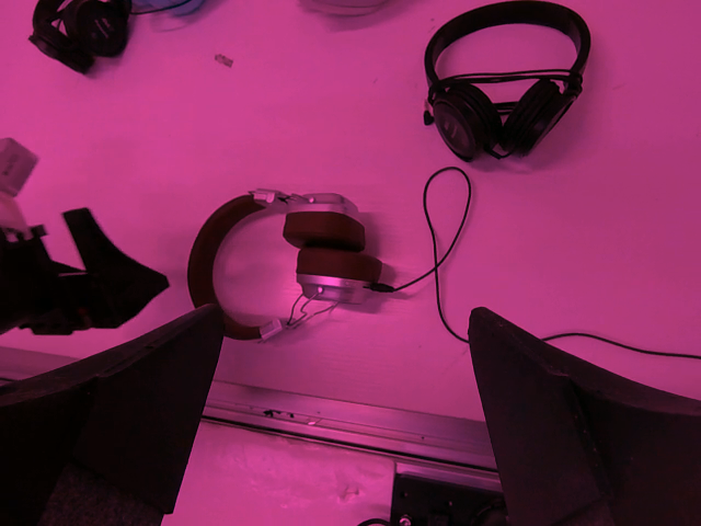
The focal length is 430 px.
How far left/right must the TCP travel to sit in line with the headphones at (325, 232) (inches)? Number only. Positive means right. -1.0
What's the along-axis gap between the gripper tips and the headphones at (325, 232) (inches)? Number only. 7.2
